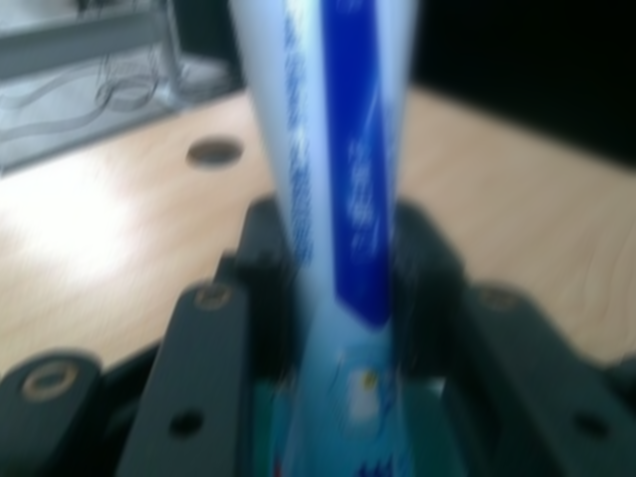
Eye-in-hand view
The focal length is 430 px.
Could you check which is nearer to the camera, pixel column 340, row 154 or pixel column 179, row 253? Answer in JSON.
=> {"estimate": "pixel column 340, row 154"}
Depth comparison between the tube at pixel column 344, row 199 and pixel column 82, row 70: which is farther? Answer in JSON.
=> {"estimate": "pixel column 82, row 70"}
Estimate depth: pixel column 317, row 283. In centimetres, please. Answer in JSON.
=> {"estimate_cm": 8.7}
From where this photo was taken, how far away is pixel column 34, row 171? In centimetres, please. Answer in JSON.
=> {"estimate_cm": 34.4}
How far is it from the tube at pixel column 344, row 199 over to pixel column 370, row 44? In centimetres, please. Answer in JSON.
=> {"estimate_cm": 3.0}
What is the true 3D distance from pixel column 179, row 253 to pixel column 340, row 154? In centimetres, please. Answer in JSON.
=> {"estimate_cm": 22.0}
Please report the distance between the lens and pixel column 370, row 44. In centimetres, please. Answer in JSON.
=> {"estimate_cm": 8.4}
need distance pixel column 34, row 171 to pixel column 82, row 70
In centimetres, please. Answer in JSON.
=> {"estimate_cm": 181.7}
